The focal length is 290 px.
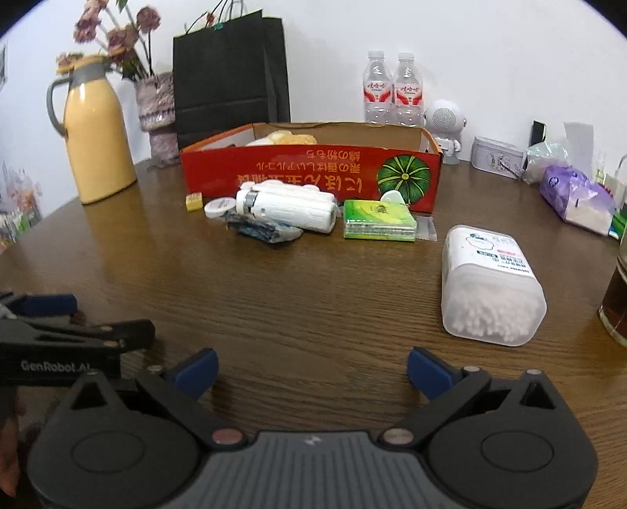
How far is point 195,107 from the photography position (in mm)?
526

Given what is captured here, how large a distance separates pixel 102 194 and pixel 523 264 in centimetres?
64.5

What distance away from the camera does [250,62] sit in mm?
443

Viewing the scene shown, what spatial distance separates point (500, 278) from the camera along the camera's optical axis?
145 millimetres

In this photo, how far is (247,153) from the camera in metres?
0.316

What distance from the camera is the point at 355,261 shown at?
23.6 cm

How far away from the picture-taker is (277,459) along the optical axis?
1.94 inches

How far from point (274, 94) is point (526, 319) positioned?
1.929 feet

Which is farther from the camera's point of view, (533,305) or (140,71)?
(140,71)

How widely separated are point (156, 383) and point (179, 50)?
2.357ft

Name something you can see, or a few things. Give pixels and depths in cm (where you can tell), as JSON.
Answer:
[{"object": "black bag", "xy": [231, 74], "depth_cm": 46.7}, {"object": "red cardboard box", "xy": [306, 176], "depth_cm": 32.0}, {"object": "clear cotton-swab box", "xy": [490, 286]}, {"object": "yellow thermos", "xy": [100, 137], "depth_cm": 39.4}, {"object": "white speaker", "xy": [445, 121], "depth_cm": 45.5}, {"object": "round white tin", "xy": [218, 208]}]

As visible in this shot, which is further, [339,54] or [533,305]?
[339,54]

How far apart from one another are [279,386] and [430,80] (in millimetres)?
629

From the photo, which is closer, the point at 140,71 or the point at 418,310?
the point at 418,310

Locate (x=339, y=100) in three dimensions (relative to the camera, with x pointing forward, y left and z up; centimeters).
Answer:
(55.2, -5.8, 40.2)

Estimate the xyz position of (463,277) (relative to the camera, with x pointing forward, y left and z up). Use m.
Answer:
(0.155, -0.087, 0.003)

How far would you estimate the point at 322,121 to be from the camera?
0.592 m

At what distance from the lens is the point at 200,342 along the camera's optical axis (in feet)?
0.564
